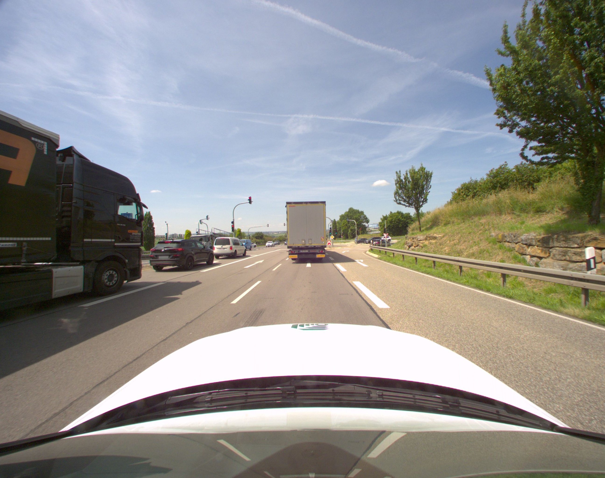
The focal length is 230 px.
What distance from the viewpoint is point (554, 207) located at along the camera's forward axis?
31.7 feet

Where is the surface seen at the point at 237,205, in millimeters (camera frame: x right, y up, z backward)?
(-8430, 3891, -27549)

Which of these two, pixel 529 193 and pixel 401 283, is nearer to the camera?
pixel 401 283

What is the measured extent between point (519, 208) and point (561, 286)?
262 inches

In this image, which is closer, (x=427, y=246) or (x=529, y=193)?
(x=529, y=193)

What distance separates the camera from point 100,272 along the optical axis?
6.22 meters

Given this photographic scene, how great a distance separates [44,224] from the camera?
196 inches

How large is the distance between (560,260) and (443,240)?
793 centimetres

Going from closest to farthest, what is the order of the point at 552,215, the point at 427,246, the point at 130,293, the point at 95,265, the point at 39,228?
the point at 39,228, the point at 95,265, the point at 130,293, the point at 552,215, the point at 427,246

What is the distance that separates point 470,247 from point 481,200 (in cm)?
542

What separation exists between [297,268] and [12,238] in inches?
380

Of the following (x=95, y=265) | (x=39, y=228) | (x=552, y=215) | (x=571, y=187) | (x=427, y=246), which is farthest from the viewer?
(x=427, y=246)

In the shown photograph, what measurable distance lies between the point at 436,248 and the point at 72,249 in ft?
57.0

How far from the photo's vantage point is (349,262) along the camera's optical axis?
48.6ft

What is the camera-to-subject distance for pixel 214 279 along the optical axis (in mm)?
9164

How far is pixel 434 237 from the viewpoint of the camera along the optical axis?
624 inches

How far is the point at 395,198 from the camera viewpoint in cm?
1868

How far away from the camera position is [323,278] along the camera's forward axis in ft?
28.9

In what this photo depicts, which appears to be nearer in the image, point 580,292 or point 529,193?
point 580,292

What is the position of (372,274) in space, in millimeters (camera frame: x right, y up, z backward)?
(2853, -1576, -9867)

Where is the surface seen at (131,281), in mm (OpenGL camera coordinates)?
(-5690, -1398, -7327)

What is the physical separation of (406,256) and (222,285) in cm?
1397

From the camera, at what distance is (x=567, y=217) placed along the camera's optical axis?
8790 millimetres
